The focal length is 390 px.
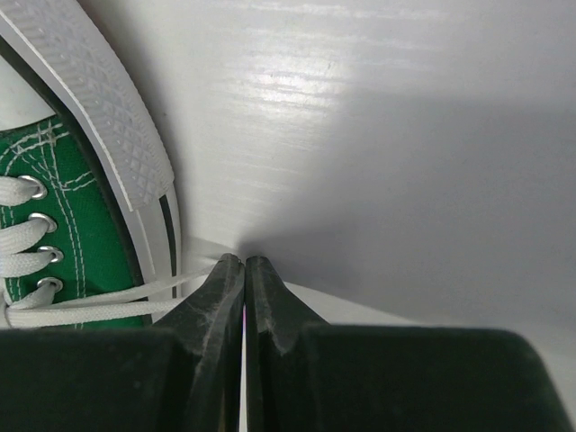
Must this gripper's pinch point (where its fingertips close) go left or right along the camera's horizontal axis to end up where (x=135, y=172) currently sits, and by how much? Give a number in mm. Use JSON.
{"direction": "left", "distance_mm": 34}

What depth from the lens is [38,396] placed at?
29 mm

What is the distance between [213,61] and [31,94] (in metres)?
0.051

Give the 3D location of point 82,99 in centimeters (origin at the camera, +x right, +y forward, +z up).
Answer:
(-5.8, 10.3, 3.3)

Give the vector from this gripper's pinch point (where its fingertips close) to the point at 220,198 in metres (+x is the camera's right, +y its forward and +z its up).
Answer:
(-0.009, -0.008, 0.024)

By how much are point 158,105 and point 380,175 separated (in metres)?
0.075

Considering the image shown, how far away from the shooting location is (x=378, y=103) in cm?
10.0

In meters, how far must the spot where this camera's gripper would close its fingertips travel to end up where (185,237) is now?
0.031

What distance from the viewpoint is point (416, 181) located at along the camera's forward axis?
0.108 metres

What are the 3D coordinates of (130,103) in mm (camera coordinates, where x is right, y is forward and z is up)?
(-49, 115, 35)

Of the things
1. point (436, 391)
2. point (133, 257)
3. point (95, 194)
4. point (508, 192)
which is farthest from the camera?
point (133, 257)

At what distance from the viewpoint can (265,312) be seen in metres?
0.091

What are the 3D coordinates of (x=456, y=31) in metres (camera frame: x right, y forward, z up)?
(0.035, 0.085, 0.039)

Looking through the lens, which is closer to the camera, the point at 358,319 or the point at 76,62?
the point at 76,62

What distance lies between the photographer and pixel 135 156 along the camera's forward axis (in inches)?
4.75

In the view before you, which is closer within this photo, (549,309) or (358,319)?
(549,309)

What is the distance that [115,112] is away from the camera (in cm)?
11.1

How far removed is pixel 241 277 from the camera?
0.127 m

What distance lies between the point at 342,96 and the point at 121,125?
66mm

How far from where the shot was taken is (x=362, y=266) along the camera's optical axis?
0.133 m

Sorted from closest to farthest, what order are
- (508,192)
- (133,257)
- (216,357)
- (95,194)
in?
(216,357), (508,192), (95,194), (133,257)

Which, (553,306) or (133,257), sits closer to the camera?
(553,306)

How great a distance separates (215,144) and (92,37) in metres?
0.047

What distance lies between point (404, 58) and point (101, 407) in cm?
9.1

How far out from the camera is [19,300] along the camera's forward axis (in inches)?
6.14

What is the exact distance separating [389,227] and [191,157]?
0.070 meters

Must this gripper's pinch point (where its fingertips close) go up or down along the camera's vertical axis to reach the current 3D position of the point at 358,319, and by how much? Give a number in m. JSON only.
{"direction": "down", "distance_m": 0.021}
